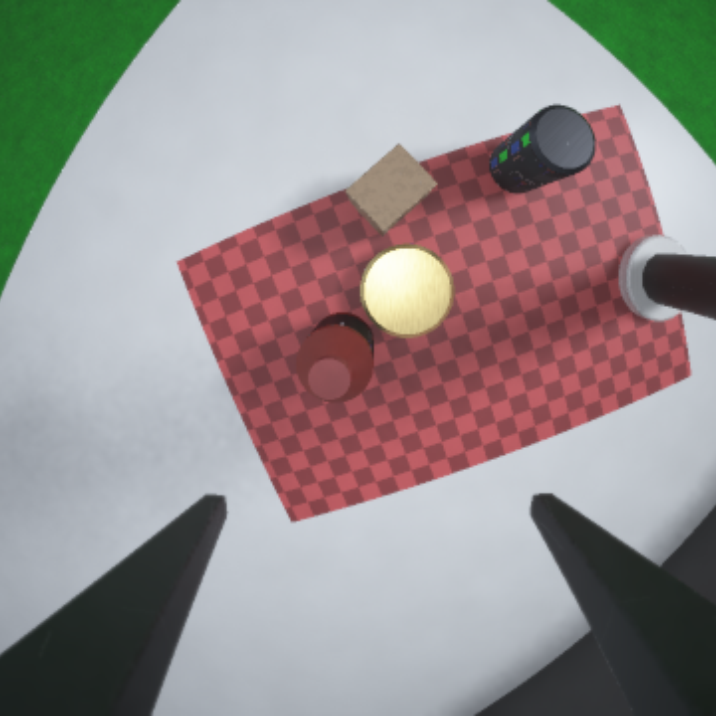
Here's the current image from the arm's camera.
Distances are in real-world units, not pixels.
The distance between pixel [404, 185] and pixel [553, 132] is 11.7 centimeters.
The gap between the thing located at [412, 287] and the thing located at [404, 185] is 1.2 centimeters.
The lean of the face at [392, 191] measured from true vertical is 90°.
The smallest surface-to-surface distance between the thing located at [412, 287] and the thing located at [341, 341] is 0.8 centimeters.
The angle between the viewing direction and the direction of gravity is 13°.
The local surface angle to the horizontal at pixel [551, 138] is 0°.
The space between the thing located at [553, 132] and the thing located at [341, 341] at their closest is 18.5 centimeters.
